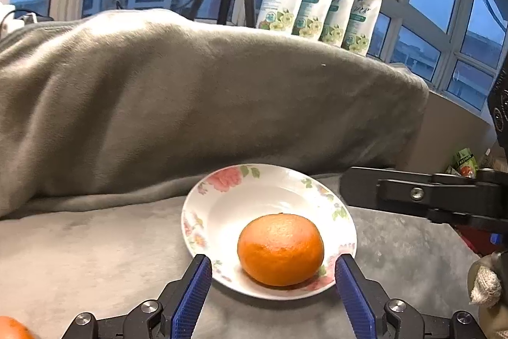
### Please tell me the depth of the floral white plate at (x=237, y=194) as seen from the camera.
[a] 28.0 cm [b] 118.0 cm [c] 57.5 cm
a

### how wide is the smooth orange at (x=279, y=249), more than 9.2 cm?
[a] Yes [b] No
b

